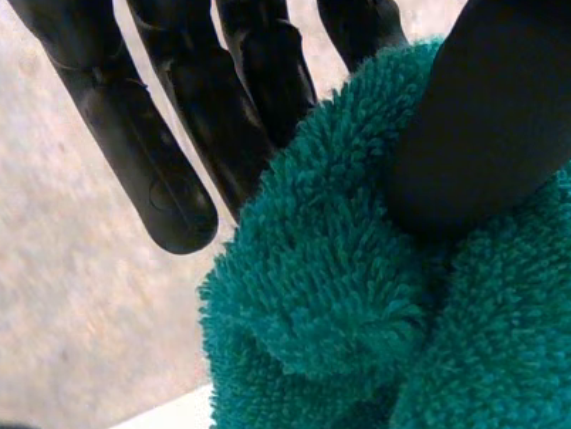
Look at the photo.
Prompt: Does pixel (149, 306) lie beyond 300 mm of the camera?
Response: Yes.

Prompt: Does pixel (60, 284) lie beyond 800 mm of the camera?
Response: No.

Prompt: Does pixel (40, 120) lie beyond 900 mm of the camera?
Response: No.

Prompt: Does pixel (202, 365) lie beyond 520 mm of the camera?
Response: Yes.

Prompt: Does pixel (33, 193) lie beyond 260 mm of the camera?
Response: Yes.

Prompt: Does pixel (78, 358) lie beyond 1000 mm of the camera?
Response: No.

